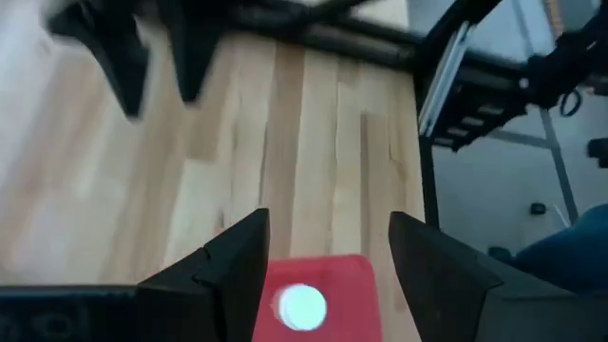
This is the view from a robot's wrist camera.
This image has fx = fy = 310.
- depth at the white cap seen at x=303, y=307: 271mm
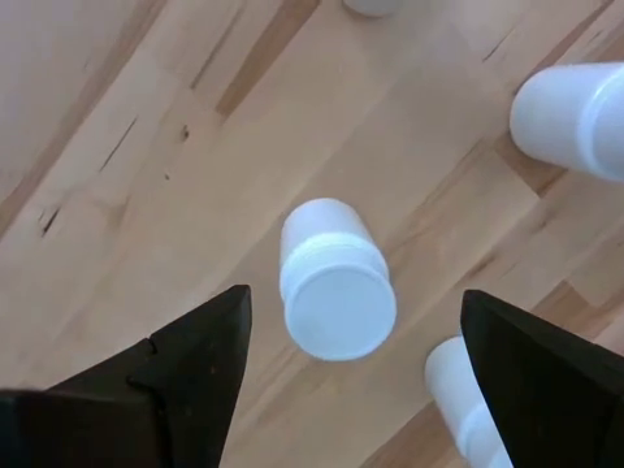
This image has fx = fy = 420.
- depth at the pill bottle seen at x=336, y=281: 128mm
